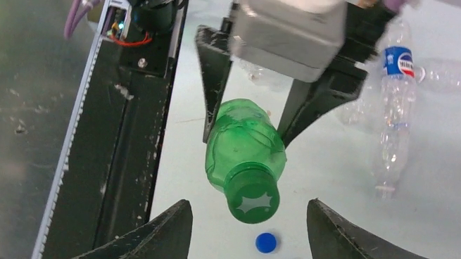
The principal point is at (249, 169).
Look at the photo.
Please report the offset of the green bottle from the fingertips as a signed x, y, z triple in centimeters along the camera axes x right, y up, z backward. Answer: (-0.2, 2.7, -4.1)
